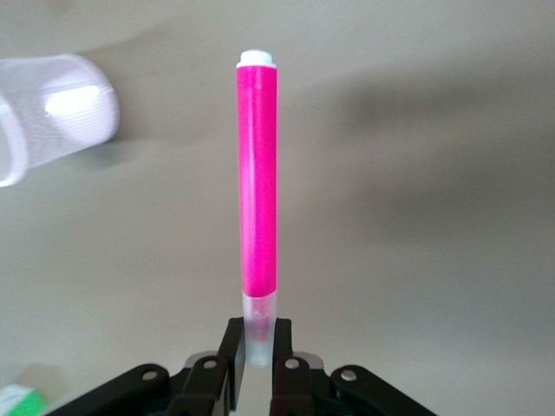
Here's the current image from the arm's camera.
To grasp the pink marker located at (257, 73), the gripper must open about 0.5in.
